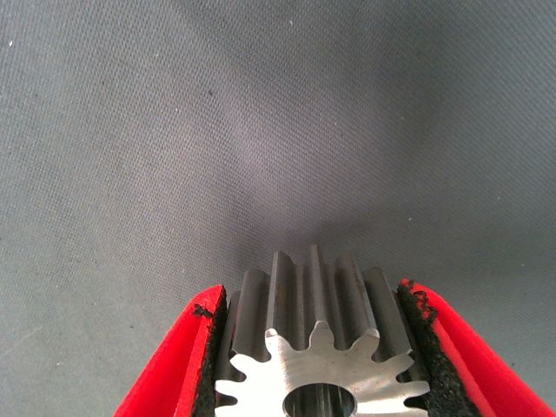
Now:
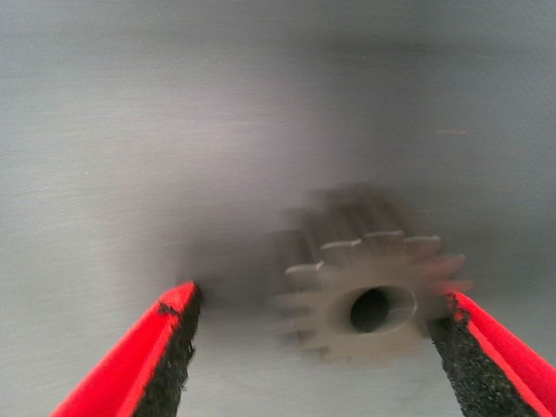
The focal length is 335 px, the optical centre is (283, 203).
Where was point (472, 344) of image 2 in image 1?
on the gripper
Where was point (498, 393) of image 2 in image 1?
on the gripper
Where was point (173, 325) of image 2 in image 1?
on the gripper
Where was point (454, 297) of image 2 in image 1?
on the gripper
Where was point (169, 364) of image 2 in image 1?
on the gripper
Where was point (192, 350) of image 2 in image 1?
on the gripper
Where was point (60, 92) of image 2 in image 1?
out of view
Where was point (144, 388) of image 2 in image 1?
on the gripper
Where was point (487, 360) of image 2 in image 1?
on the gripper
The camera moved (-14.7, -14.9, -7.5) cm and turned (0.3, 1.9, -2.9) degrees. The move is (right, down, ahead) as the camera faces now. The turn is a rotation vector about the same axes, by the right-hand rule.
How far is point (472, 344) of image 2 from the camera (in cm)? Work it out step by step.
Same point in image 1: it moves with the camera, so can't triangulate
Estimated depth ~ 6.9 cm
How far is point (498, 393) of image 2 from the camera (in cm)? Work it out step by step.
Same point in image 1: it moves with the camera, so can't triangulate
Estimated depth ~ 6.2 cm
